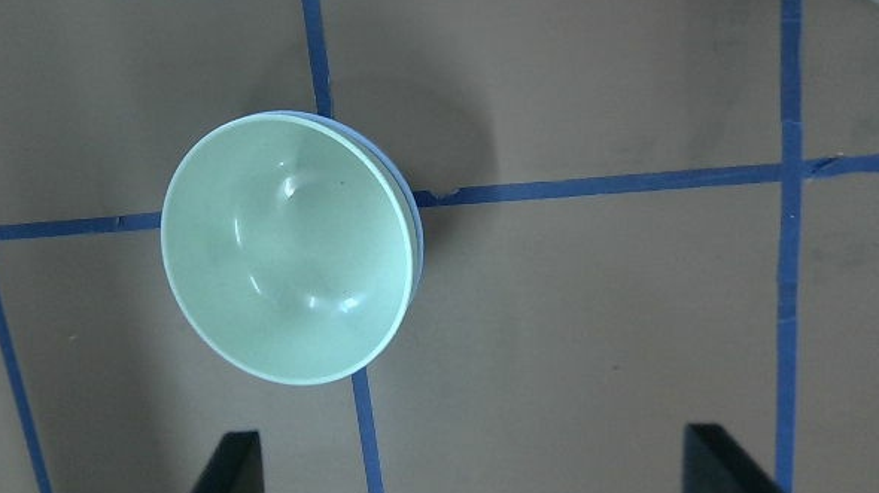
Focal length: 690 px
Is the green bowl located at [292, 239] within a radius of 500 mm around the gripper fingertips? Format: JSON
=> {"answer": true}
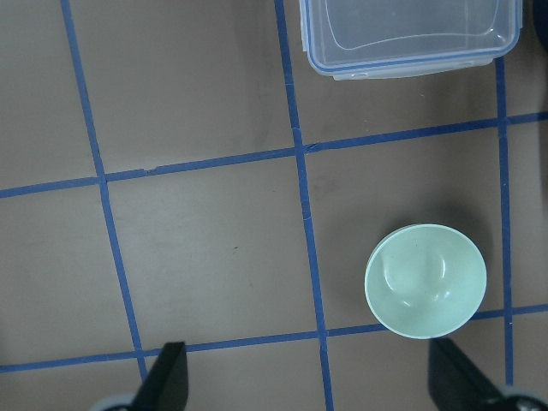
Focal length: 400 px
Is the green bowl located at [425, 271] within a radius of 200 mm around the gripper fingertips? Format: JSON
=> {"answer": false}
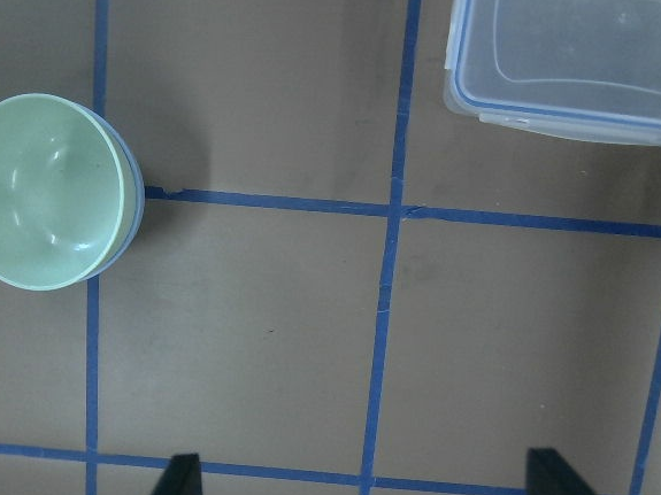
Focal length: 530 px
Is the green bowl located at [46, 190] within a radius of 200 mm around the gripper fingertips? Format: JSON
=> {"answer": false}
